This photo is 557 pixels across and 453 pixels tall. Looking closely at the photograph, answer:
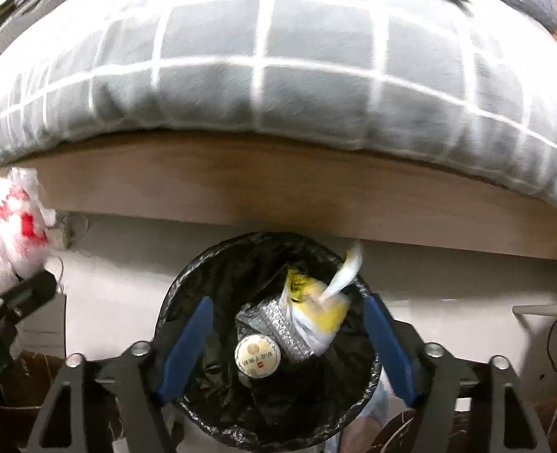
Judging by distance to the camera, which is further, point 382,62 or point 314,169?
point 314,169

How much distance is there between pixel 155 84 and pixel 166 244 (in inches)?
21.20

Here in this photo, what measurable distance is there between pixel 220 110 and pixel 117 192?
21.7 cm

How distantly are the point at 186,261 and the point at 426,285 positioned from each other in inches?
22.76

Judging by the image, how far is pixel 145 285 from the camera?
1.783ft

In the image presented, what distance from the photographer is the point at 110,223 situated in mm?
608

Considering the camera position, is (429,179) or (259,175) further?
(259,175)

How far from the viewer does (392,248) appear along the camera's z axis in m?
0.558

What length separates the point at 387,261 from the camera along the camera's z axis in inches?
21.59

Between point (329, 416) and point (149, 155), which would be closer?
point (149, 155)

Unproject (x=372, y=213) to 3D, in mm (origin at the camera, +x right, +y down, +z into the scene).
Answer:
(90, -13, 232)

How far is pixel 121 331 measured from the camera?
506mm

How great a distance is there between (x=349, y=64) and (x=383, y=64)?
15 millimetres

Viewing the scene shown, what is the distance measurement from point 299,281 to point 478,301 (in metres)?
0.535

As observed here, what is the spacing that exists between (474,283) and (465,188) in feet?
1.773

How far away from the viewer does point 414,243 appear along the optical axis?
0.293 m

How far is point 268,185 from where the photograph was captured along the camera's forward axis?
209 mm

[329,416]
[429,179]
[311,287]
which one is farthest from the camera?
[311,287]

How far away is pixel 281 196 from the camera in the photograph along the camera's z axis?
0.224 metres

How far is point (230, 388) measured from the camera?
1.120 ft

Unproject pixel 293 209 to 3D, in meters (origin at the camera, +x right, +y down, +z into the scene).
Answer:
(0.015, -0.017, 0.248)

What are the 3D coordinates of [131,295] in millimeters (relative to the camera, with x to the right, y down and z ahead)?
(-368, 167, 537)

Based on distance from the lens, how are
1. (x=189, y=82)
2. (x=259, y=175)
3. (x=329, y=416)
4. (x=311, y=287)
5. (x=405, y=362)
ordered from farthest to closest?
(x=311, y=287) > (x=329, y=416) > (x=259, y=175) > (x=189, y=82) > (x=405, y=362)
